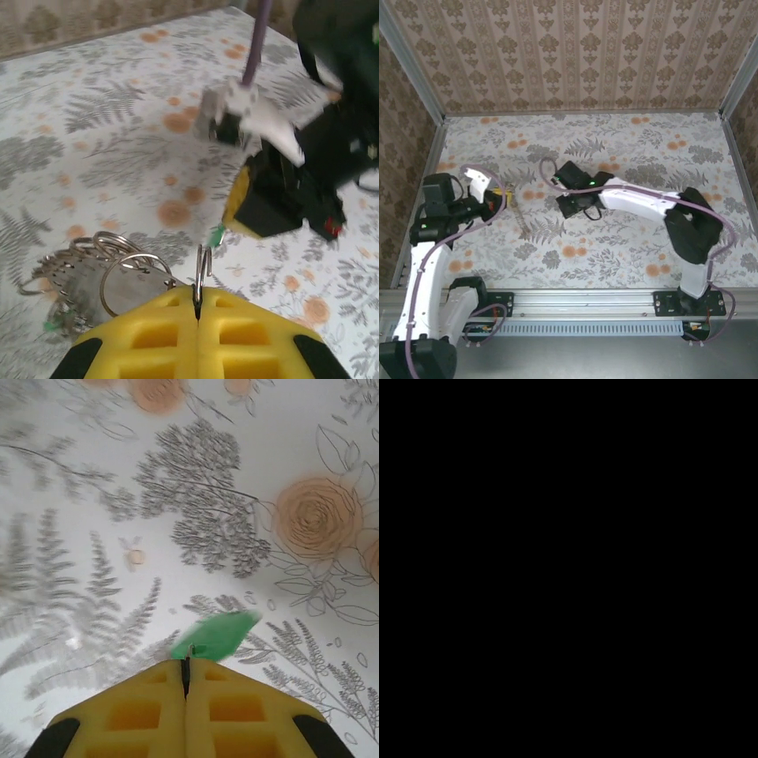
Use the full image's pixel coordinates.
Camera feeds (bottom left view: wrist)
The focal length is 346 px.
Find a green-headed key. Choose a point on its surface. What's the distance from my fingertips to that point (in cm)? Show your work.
Where the fingertips would meet: at (184, 677), depth: about 9.3 cm
Green-headed key: at (218, 635), depth: about 17.0 cm
Ahead = object depth - fingertip depth = 17.0 - 9.3 = 7.7 cm
Right of the fingertips: about 1.7 cm
Down from the fingertips: about 0.8 cm
Straight-line distance = sqrt(ahead^2 + right^2 + down^2) = sqrt(7.7^2 + 1.7^2 + 0.8^2) = 7.9 cm
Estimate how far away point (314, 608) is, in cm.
16.3
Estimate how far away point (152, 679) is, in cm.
7.9
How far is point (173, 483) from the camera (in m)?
0.178
